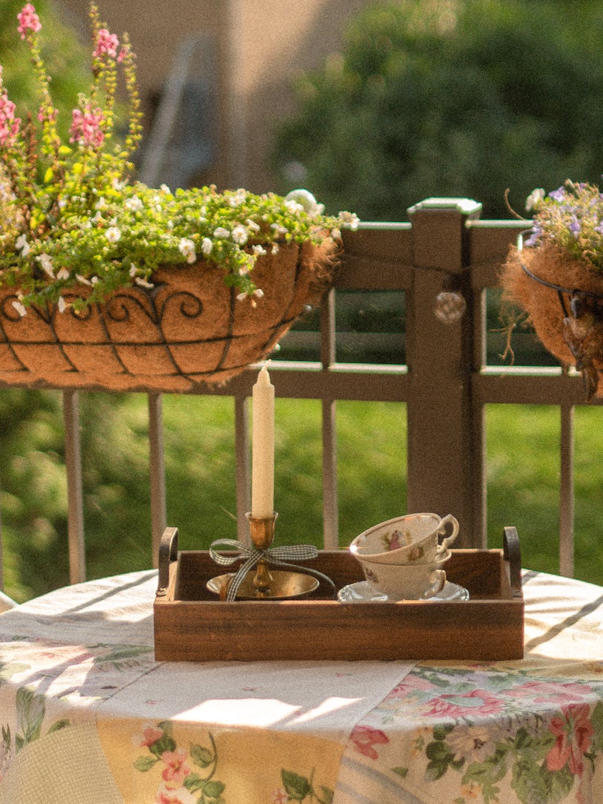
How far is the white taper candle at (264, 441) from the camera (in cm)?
199.0
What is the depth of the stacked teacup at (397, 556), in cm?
199.0
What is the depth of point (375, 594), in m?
2.014
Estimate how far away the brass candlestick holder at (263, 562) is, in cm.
205.5
